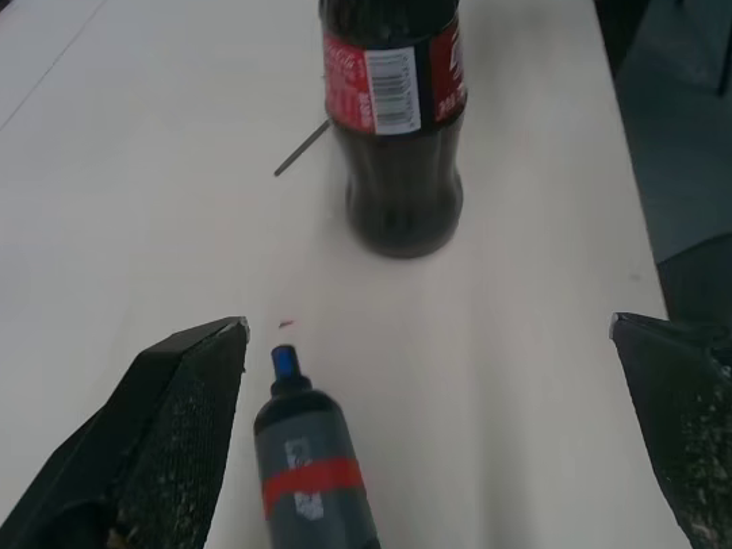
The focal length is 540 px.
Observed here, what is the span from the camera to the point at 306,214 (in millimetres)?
281

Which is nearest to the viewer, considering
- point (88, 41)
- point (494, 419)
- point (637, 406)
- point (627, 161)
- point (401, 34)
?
point (637, 406)

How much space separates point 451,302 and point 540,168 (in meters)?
0.097

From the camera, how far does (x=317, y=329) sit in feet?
0.783

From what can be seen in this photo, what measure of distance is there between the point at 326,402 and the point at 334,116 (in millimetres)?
104

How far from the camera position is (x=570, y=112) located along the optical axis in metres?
0.303

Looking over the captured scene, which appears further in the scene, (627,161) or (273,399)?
(627,161)

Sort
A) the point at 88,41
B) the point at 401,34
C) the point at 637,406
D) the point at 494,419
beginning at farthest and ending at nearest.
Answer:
the point at 88,41
the point at 494,419
the point at 401,34
the point at 637,406

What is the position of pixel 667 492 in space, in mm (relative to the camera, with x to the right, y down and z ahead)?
(48, 35, 81)

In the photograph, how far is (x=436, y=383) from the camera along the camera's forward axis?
216 millimetres

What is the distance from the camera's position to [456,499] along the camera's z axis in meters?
0.188

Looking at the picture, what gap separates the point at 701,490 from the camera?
0.235ft

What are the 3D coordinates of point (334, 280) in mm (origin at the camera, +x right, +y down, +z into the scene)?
(-15, 3, 254)

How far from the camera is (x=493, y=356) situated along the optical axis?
22.0cm

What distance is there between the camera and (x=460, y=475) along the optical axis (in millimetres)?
193

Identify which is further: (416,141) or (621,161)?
(621,161)

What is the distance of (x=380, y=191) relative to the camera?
220 millimetres

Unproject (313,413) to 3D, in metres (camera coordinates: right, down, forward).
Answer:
(-0.018, 0.047, 0.180)

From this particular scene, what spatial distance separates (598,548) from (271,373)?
140 mm

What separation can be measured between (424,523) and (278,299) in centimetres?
11.8

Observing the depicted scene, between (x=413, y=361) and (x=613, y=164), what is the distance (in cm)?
15.4

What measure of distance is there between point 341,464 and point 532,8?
34.6 centimetres

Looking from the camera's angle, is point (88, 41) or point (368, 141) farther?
point (88, 41)
